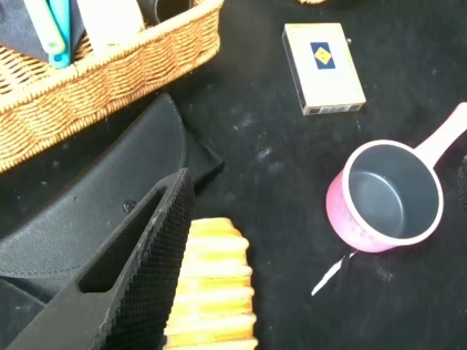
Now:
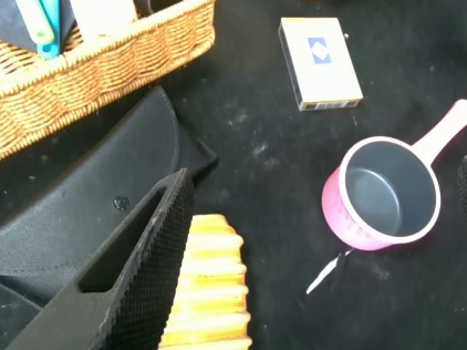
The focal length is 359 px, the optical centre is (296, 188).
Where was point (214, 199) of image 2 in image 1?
[220, 203]
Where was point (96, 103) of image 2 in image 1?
[105, 110]
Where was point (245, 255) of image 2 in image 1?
[250, 257]
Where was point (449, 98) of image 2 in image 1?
[452, 100]
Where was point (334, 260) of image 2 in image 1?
[339, 262]
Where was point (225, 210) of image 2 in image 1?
[230, 214]
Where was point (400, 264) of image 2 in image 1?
[403, 265]
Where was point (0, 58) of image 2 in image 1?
[13, 67]
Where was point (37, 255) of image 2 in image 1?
[49, 258]
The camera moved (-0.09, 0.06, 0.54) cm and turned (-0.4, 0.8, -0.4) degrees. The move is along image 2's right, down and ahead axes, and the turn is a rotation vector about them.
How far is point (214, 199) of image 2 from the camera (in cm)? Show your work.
In image 1: (220, 203)
Lens distortion: small
With the camera's turn undone = (220, 203) rotated by (0.4, -0.8, 0.4) degrees = (215, 200)
Shift in x = 215 - 214 = 1 px, too small to triangulate
Depth by eye ~ 29.0 cm
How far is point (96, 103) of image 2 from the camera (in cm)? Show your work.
In image 1: (105, 110)
Lens distortion: small
With the camera's turn undone = (105, 110) rotated by (0.4, -0.8, 0.4) degrees = (99, 105)
Shift in x = 99 - 96 = 3 px, too small to triangulate
Depth by eye ~ 28.7 cm
